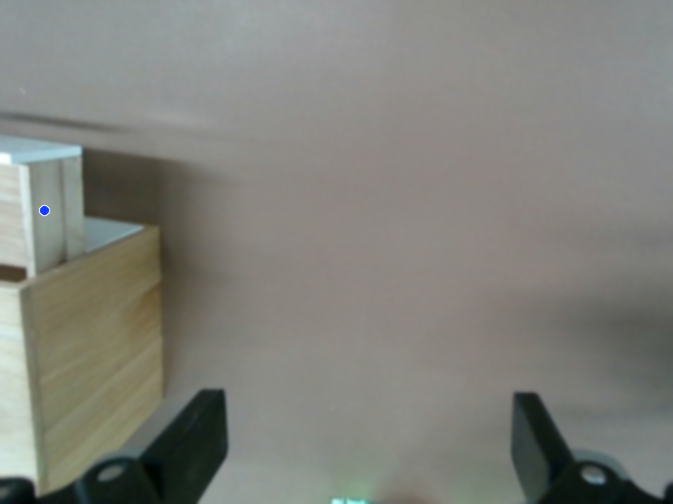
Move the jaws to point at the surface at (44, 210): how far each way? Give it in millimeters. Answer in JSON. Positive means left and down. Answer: {"left_mm": 305, "down_mm": -42}
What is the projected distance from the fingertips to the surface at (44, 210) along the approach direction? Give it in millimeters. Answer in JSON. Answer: {"result_mm": 271}
